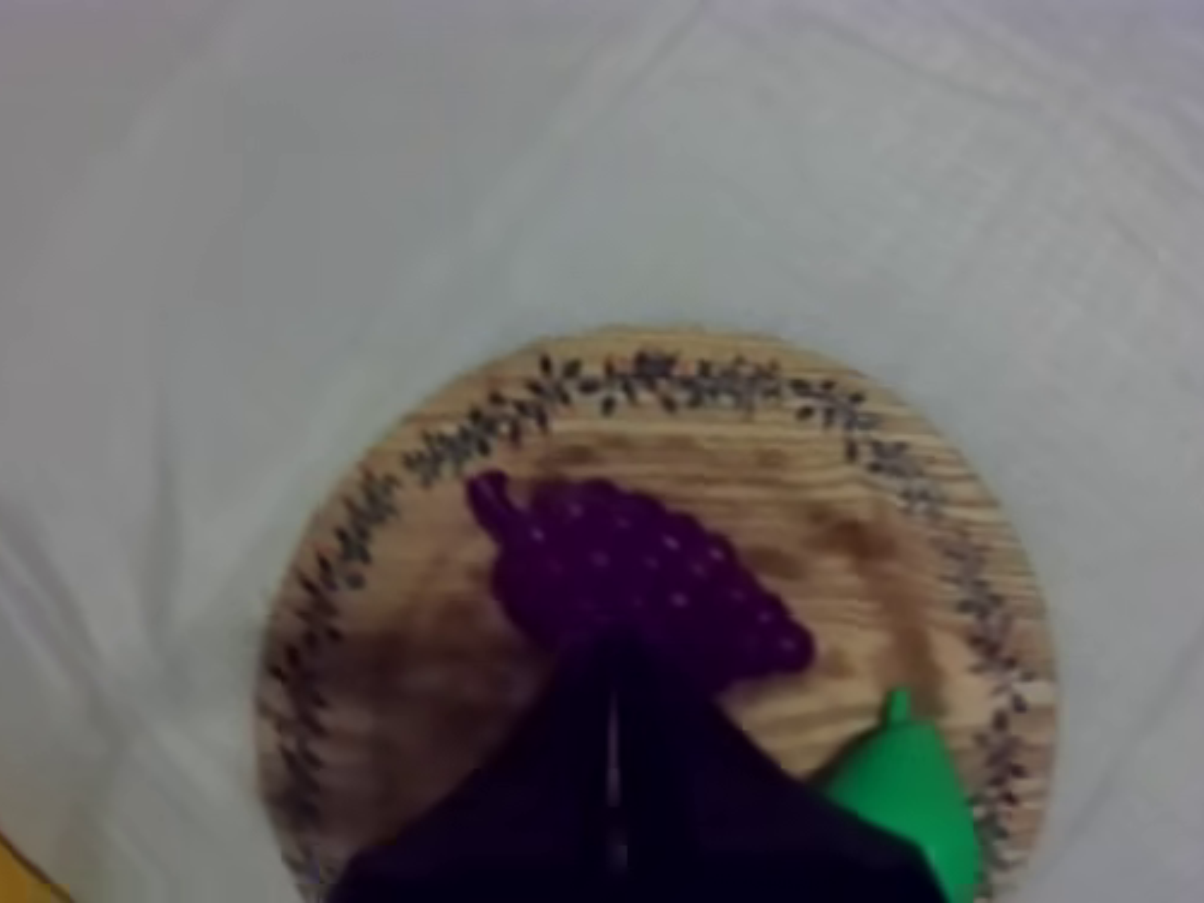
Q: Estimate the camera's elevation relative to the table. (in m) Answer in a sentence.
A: It's 0.367 m up.
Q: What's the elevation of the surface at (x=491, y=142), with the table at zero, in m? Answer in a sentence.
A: It's 0.000 m up.
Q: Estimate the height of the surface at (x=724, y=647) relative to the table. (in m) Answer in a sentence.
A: It's 0.042 m up.
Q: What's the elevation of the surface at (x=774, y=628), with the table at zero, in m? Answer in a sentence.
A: Its height is 0.037 m.
